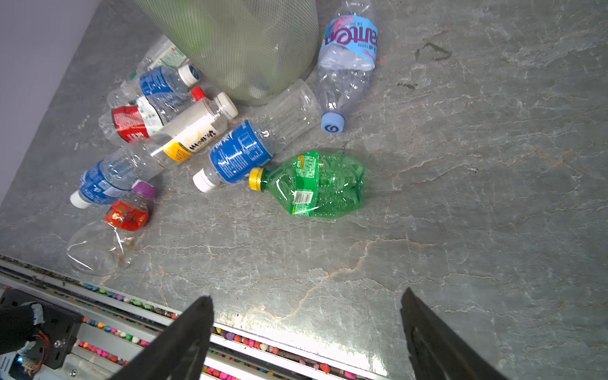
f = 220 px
Query: How far away from the viewer does pixel (417, 83) sit?
A. 0.626 m B. 0.324 m
Result: B
Query: How far away from the viewer does the green bottle at pixel (316, 182) sit?
A. 0.106 m B. 0.064 m C. 0.295 m D. 0.177 m
Result: C
Query: How far away from the viewer does pixel (312, 228) sit?
A. 1.254 m B. 0.625 m C. 0.312 m
Result: C
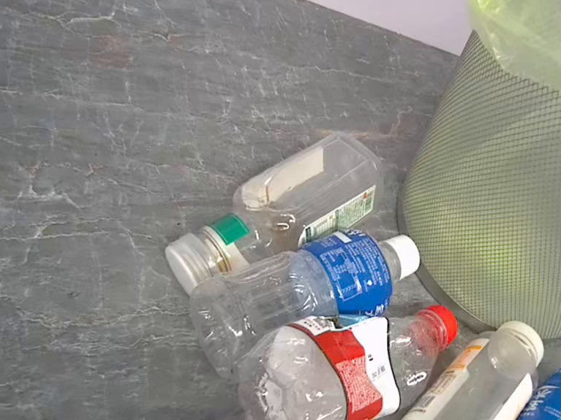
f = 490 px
Query: How far away from the viewer does pixel (213, 253) sit?
A. 0.337 m B. 0.174 m
Result: A
Query: How far away from the viewer does pixel (473, 137) sit?
A. 0.155 m B. 0.321 m C. 0.665 m
Result: B
Query: How far away from the viewer does pixel (505, 109) sit?
A. 0.478 m B. 0.287 m
Result: B
